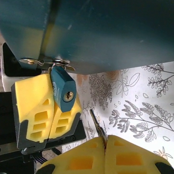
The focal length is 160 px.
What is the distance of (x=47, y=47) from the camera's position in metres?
0.08

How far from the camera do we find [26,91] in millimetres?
128

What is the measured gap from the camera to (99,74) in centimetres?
22.8

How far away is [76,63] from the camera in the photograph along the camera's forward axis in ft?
0.35

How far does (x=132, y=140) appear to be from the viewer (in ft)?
0.51

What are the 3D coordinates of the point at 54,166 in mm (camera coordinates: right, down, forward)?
(-13, 31, 65)

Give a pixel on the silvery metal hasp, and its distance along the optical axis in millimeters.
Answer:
(47, 62), 116 millimeters

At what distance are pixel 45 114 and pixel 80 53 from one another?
71 millimetres

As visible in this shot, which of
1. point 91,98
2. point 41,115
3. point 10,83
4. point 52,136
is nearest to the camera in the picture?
point 41,115

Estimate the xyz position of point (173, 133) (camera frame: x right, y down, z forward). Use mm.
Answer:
(59, 32, 107)

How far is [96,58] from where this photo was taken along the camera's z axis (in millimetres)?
88

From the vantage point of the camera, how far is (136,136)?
0.15 meters

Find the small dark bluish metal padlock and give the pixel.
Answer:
[63, 90]

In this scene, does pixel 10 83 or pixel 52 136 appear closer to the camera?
pixel 52 136

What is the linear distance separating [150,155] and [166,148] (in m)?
0.06

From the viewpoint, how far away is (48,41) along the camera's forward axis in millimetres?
67

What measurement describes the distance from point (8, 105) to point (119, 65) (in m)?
0.13

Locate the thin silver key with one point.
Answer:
(98, 126)

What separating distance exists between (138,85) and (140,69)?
15 millimetres

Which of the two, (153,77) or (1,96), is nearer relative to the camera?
(153,77)
